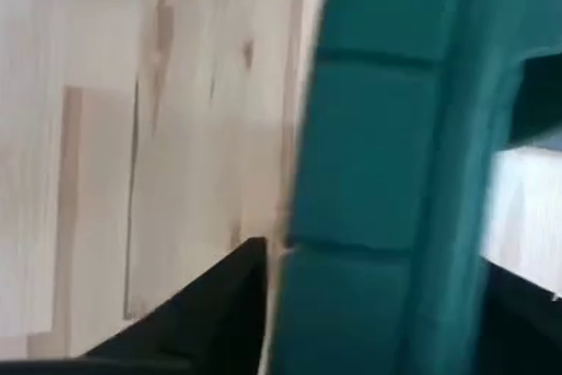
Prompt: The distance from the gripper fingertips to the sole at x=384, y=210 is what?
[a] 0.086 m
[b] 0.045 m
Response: [b] 0.045 m

